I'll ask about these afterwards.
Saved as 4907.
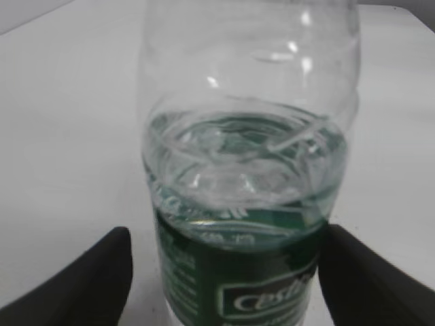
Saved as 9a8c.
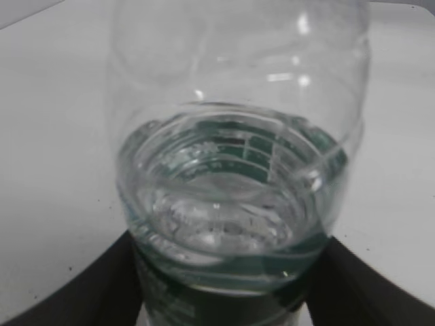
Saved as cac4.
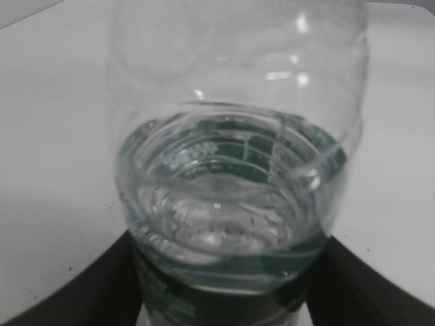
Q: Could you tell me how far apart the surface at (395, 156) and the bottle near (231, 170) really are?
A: 0.112 m
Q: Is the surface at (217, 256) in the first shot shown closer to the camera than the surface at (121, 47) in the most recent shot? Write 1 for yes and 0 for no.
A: 1
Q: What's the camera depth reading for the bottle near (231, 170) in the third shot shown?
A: 0.207 m
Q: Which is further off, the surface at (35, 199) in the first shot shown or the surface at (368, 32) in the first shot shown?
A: the surface at (368, 32) in the first shot shown
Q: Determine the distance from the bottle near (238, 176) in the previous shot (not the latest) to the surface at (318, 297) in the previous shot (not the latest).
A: 0.102 m
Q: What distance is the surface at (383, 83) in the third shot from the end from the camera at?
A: 0.328 m
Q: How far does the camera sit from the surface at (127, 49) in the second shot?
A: 0.396 m
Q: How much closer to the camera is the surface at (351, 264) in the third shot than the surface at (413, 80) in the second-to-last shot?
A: 0.232 m
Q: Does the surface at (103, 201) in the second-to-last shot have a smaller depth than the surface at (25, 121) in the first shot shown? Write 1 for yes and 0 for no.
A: 1
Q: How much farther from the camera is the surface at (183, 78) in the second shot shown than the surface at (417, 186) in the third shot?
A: 0.139 m
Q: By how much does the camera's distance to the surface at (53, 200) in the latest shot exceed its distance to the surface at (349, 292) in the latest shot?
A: 0.113 m
